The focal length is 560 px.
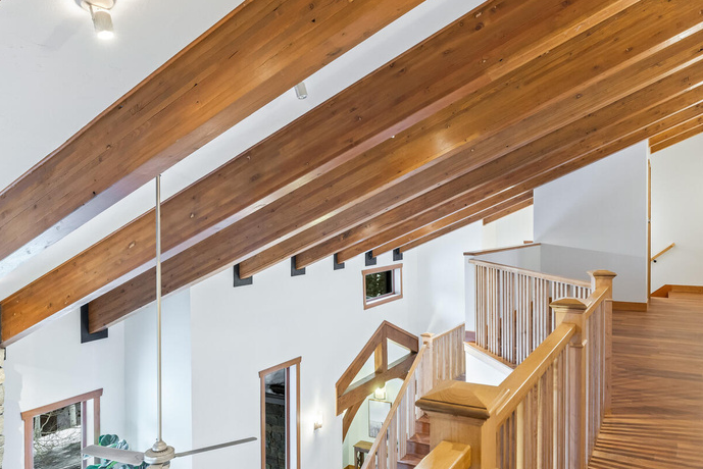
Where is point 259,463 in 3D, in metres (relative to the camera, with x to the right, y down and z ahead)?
(-1.04, 2.65, 6.49)

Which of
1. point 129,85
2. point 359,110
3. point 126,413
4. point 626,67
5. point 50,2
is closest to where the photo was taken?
point 50,2

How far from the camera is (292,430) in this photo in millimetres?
7155

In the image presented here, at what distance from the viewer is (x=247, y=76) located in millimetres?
2353

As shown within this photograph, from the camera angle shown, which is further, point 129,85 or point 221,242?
point 221,242

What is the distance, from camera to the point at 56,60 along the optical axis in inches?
86.2

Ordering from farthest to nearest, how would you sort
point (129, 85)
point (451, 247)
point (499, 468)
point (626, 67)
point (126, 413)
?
point (451, 247)
point (126, 413)
point (626, 67)
point (129, 85)
point (499, 468)

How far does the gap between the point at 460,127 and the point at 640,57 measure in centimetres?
130

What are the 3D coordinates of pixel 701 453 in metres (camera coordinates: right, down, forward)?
(2.00, 1.25, 2.98)

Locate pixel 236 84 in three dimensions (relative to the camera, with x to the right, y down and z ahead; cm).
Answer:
(-47, -62, 238)

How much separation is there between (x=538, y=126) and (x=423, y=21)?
212 centimetres

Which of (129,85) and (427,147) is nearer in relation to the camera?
(129,85)

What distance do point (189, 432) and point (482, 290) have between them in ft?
11.9

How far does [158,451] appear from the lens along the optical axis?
131 inches

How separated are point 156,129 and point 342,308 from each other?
6.08 meters

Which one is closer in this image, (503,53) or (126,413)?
(503,53)

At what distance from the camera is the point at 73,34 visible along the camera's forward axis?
206cm

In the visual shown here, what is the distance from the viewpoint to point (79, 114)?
8.70 feet

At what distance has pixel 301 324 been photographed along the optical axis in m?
7.37

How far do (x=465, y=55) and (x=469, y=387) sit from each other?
219 centimetres

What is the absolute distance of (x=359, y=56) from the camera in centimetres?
304

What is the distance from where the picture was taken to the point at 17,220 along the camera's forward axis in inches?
122

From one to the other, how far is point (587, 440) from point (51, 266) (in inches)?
153
